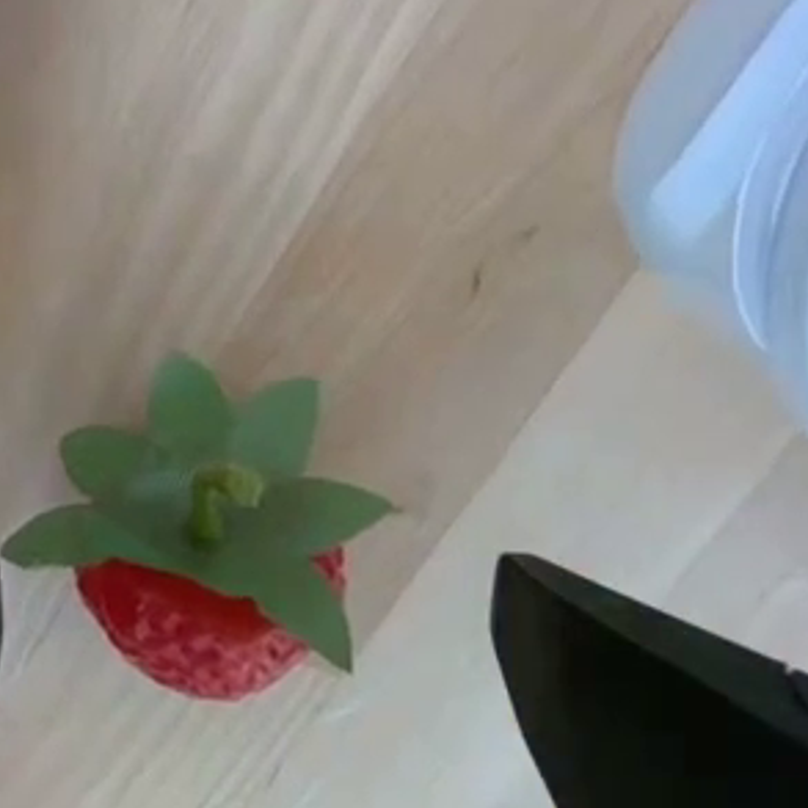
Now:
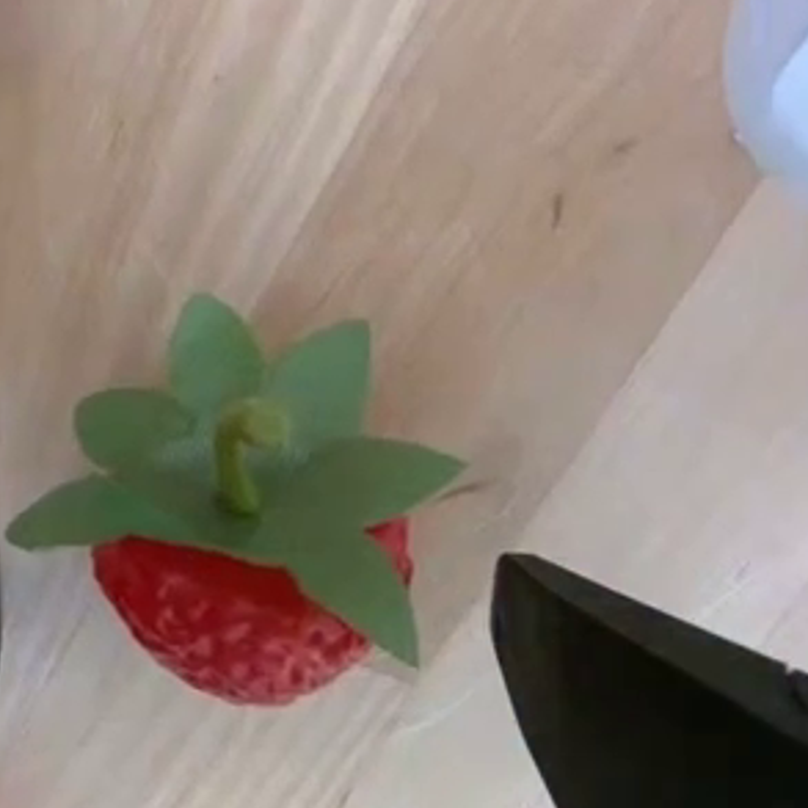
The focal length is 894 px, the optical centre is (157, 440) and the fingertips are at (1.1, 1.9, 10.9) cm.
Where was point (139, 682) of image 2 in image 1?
[104, 674]
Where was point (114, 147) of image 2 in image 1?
[103, 217]
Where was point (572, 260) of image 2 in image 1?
[484, 326]
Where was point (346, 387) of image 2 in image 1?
[297, 437]
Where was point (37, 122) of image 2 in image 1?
[37, 191]
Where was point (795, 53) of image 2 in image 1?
[668, 170]
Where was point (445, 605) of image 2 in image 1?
[369, 610]
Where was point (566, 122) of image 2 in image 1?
[484, 211]
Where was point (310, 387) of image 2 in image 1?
[267, 437]
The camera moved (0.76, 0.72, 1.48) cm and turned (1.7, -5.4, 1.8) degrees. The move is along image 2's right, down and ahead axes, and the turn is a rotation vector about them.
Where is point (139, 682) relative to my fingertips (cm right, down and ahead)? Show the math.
In image 1: (104, 674)
Lens distortion: small
Without the rotation = (104, 674) rotated by (-1.7, 5.4, -1.8) degrees = (196, 703)
Disparity in x = 196 − 139 = 57 px
Pixels from centre = 196 − 157 = 39 px
Depth = (focal length × move right − pixels from centre × move ahead) ÷ disparity = (894 × 0.76 − 39 × 1.48) ÷ 57 = (679.44 − 57.72) ÷ 57 = 621.72 ÷ 57 = 10.9 cm
Right of the camera = (x − centre x) × depth ÷ focal length = (139 − 157) × 10.9 ÷ 894 = -0.2 cm
Down from the camera = (y − centre y) × depth ÷ focal length = (682 − 440) × 10.9 ÷ 894 = 3.0 cm
From the fingertips = (right, down, depth) − fingertips = (-0.2, 3.0, 10.9) − (1.1, 1.9, 10.9) = (-1.3, 1.1, 0.0) cm
Between the fingers? maybe
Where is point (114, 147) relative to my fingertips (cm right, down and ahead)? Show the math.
In image 1: (103, 217)
Lens distortion: small
Without the rotation = (103, 217) rotated by (-1.7, 5.4, -1.8) degrees = (181, 246)
Disparity in y = 246 − 147 = 99 px
Pixels from centre = 246 − 440 = -194 px
Depth = (focal length × move down − pixels from centre × move ahead) ÷ disparity = (894 × 0.72 − (-194) × 1.48) ÷ 99 = (643.68 − (-287.12)) ÷ 99 = 930.8 ÷ 99 = 9.4 cm
Right of the camera = (x − centre x) × depth ÷ focal length = (114 − 157) × 9.4 ÷ 894 = -0.5 cm
Down from the camera = (y − centre y) × depth ÷ focal length = (147 − 440) × 9.4 ÷ 894 = -3.1 cm
From the fingertips = (right, down, depth) − fingertips = (-0.5, -3.1, 9.4) − (1.1, 1.9, 10.9) = (-1.6, -5.0, -1.5) cm
Between the fingers? no
